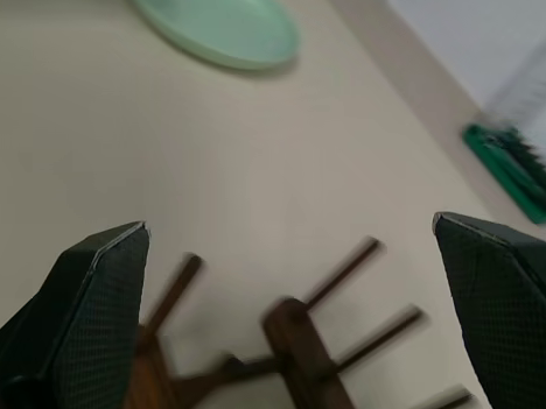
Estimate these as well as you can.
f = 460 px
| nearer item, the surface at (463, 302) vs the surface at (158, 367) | the surface at (463, 302) |
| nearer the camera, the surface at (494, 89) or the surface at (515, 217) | the surface at (515, 217) |
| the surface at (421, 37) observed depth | 79.0 cm |
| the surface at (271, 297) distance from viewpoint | 29.7 cm |
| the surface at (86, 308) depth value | 6.7 cm |
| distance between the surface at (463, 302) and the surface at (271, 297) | 21.2 cm |
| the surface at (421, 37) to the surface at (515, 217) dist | 37.9 cm |
